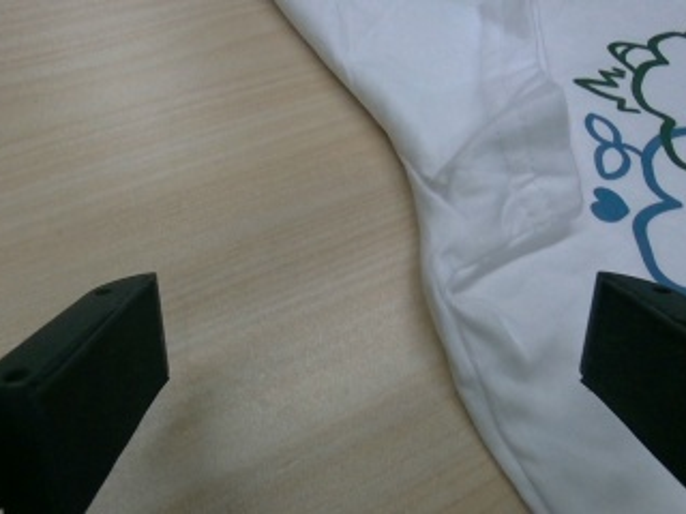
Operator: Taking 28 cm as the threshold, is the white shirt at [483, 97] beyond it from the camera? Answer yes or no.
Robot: no
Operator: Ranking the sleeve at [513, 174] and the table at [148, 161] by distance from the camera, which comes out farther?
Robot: the table
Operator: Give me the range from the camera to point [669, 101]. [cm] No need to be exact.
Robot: about 17 cm
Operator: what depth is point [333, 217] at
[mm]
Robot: about 138 mm
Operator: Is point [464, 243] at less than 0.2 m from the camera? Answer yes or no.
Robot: yes
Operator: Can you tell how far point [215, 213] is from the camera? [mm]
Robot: about 136 mm
